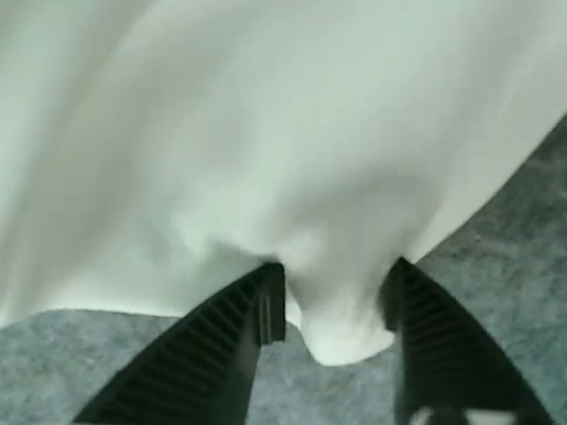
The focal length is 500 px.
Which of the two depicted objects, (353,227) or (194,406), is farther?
(353,227)

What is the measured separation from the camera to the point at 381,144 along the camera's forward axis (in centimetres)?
10.0

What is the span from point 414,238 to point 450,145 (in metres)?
0.02

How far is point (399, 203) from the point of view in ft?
0.36

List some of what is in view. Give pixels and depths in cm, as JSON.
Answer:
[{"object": "white shirt", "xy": [290, 95], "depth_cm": 9.2}]

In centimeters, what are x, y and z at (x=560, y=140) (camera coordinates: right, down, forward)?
(6.2, -1.6, 10.8)

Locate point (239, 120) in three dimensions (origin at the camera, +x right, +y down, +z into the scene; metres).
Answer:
(-0.008, -0.017, 0.094)

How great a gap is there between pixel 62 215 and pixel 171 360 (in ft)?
0.12

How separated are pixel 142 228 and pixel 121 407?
0.04 metres

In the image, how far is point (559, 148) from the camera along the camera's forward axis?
10.9 cm

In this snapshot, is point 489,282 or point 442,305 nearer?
point 442,305

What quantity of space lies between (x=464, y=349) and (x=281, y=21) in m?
0.07

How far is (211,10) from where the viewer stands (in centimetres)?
8.3

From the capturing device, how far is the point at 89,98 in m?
0.09

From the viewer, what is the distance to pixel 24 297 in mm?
107

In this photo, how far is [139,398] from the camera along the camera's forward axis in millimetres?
88

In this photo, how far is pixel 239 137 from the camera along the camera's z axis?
9.5 cm
